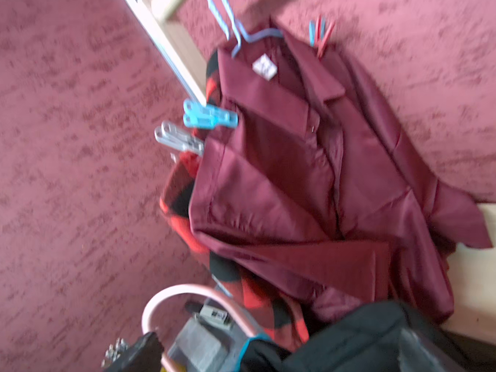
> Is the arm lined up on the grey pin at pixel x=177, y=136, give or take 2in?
Nope.
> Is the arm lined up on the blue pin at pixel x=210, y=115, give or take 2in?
Nope.
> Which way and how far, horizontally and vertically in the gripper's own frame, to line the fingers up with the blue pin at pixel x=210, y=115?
Left: 73mm; up: 50mm.
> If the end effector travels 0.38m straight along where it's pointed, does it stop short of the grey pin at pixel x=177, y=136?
Nope.
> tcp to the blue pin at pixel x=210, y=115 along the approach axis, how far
~210mm.
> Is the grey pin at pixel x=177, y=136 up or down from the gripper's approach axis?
Up.
